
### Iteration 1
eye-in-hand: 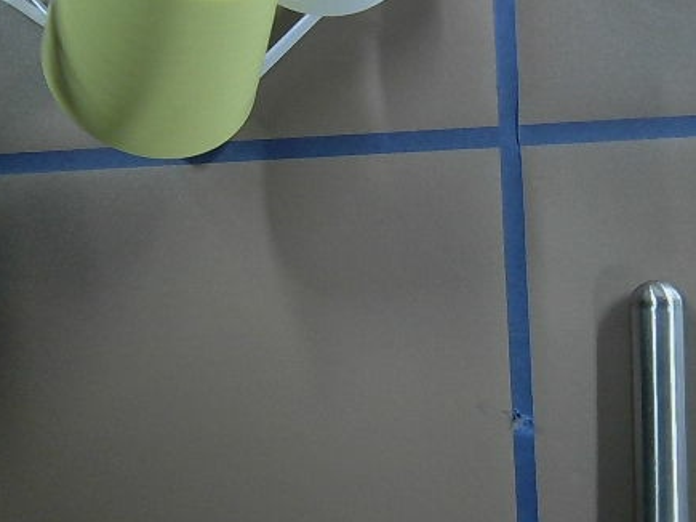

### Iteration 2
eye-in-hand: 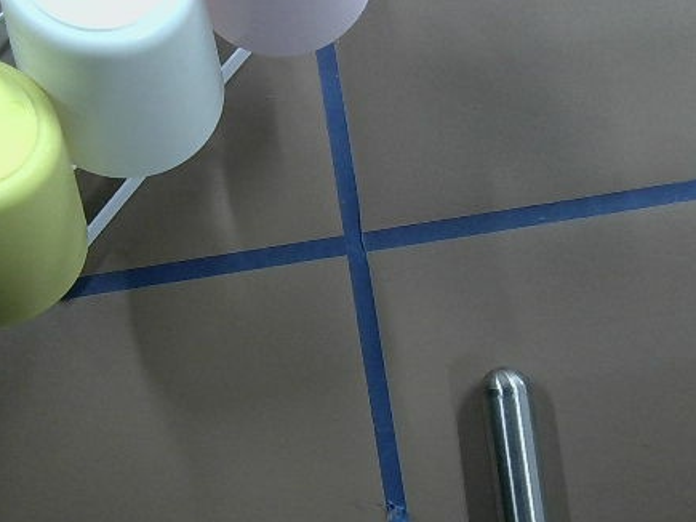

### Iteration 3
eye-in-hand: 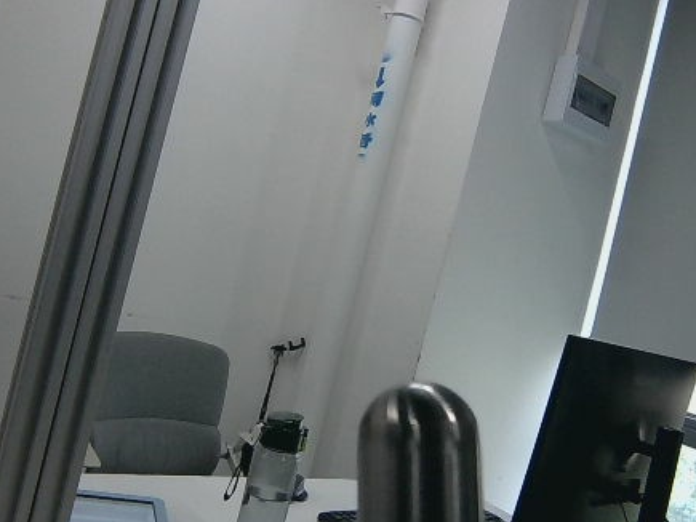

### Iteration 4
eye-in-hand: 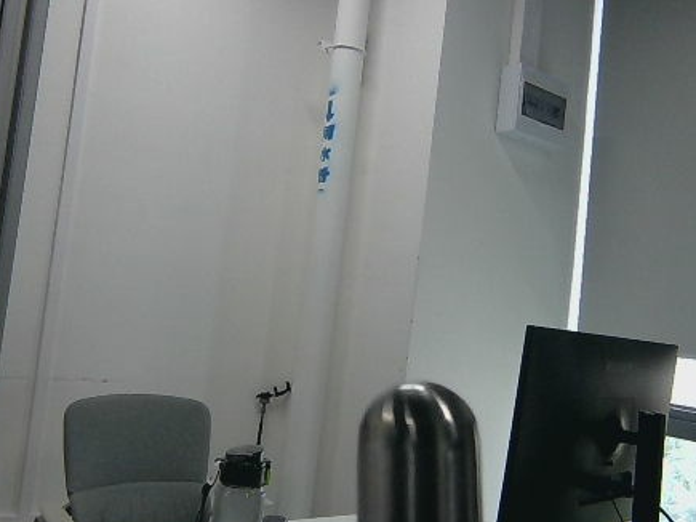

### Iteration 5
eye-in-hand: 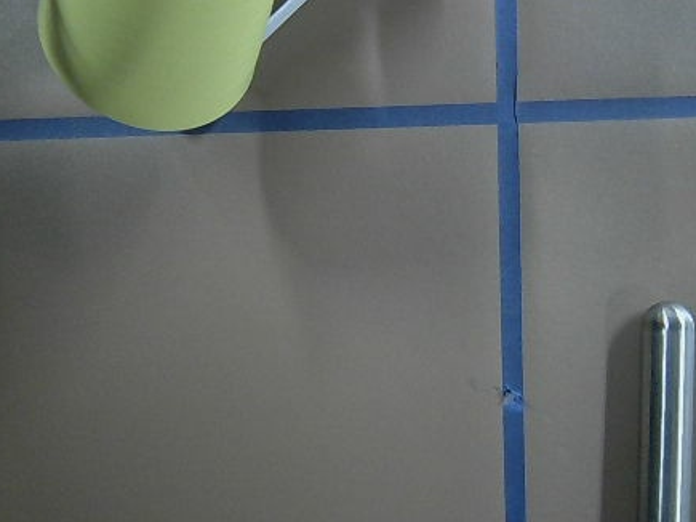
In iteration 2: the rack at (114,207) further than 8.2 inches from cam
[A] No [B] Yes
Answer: B
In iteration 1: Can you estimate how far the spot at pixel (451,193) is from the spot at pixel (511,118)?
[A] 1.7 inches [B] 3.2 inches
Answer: A
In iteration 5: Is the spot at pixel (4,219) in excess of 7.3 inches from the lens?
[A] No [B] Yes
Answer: B
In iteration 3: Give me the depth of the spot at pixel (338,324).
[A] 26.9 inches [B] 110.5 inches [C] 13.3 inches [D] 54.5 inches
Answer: B
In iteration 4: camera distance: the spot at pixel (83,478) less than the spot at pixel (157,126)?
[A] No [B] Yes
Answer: B
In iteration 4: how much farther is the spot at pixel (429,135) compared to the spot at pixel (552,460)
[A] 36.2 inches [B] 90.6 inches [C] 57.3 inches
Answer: C
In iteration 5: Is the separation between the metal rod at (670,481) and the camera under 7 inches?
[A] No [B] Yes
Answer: A
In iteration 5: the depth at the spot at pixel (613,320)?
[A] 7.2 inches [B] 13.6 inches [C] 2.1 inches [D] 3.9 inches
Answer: B
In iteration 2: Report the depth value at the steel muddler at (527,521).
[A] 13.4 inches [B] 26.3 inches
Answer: A
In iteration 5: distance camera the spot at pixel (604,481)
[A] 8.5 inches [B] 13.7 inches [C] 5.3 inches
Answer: B
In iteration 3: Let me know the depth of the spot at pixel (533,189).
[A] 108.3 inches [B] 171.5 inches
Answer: A
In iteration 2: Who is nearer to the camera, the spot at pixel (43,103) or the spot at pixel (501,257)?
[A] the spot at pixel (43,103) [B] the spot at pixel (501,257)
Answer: A
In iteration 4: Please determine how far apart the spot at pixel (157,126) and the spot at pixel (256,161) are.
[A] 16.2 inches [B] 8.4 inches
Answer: A
